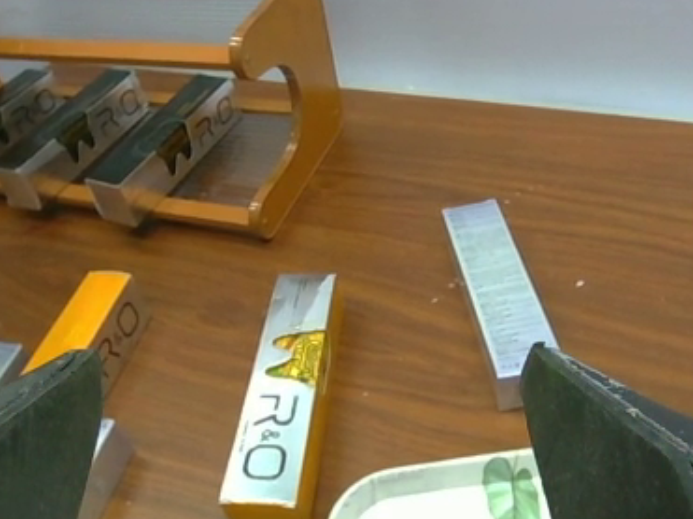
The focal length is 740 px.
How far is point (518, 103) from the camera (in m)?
0.734
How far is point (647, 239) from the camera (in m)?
0.565
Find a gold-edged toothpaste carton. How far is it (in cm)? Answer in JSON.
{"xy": [268, 495], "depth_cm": 43.0}
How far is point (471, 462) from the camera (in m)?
0.443
